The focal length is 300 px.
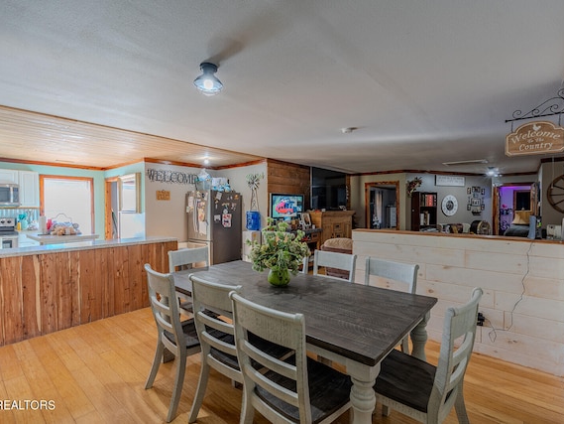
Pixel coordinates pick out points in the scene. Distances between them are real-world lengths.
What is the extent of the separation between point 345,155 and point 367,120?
2.16m

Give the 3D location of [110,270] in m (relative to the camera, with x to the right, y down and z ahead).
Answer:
(-2.00, 0.68, 3.47)

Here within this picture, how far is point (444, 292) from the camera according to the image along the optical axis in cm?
279

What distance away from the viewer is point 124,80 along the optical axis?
2.16 metres

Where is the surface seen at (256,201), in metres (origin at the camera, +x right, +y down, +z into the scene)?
(-0.52, -0.22, 6.00)

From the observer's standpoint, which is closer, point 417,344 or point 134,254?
point 417,344

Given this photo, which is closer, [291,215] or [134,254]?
[134,254]

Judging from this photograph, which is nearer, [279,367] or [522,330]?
[279,367]

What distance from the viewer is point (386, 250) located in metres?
3.14

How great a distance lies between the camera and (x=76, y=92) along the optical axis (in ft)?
7.77

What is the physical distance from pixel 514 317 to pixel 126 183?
6296 mm

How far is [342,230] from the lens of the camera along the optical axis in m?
6.88

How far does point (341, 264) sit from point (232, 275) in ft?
3.04

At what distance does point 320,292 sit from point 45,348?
263cm

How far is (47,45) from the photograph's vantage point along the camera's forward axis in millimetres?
1676

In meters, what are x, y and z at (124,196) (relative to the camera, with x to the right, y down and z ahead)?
(-3.21, -0.32, 6.06)

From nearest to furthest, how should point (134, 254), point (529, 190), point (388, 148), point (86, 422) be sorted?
point (86, 422) → point (134, 254) → point (388, 148) → point (529, 190)

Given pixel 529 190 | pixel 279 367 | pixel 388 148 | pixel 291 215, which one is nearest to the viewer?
pixel 279 367

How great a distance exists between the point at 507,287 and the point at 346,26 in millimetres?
2424

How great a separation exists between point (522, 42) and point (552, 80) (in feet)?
2.68

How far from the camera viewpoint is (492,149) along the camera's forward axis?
488cm

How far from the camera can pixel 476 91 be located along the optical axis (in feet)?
7.82

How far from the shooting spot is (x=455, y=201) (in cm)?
854
